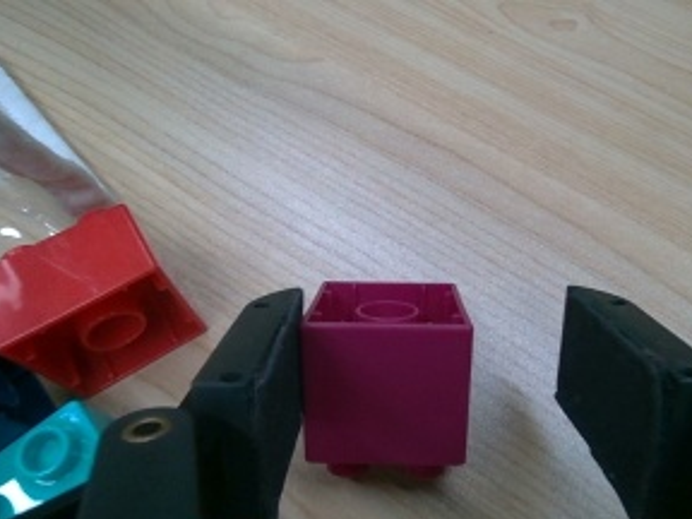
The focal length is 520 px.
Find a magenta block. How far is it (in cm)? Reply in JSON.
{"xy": [388, 371], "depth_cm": 8.2}
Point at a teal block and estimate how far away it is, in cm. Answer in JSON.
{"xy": [25, 462], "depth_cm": 9.2}
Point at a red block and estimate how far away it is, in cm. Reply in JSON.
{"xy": [78, 299], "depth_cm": 9.7}
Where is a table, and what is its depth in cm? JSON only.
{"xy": [649, 145], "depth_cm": 15.2}
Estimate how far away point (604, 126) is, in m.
0.156
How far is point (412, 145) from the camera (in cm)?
15.2
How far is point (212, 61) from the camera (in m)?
0.169
